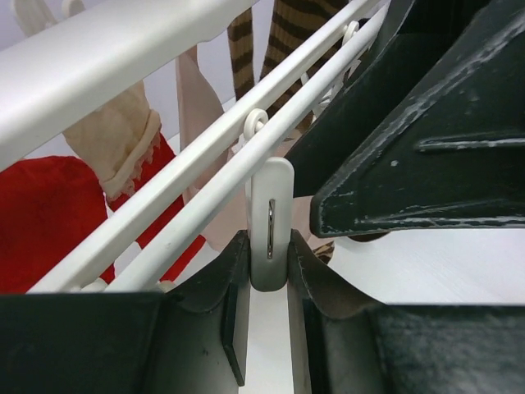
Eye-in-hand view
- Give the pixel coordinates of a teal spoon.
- Can't see any teal spoon.
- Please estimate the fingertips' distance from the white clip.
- 0.034 meters.
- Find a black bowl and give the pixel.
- Not found.
